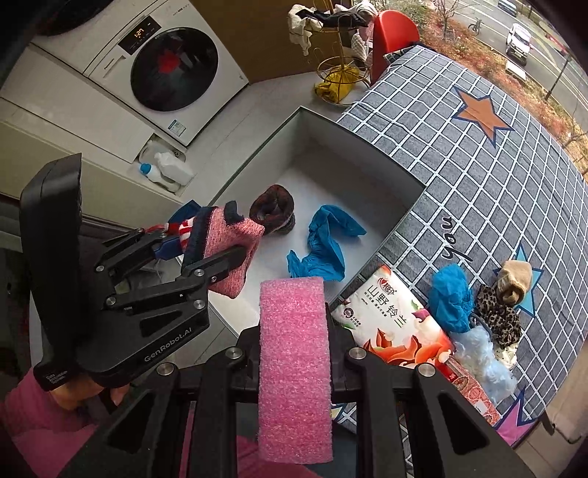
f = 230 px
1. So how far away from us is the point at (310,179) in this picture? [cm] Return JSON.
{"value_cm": 36.0}
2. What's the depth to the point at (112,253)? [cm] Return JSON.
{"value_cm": 13.9}
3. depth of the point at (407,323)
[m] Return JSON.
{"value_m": 0.236}
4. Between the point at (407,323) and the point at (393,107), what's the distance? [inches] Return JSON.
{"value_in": 14.8}
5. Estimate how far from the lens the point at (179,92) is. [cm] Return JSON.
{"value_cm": 87.2}
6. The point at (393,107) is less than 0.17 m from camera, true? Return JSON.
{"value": false}
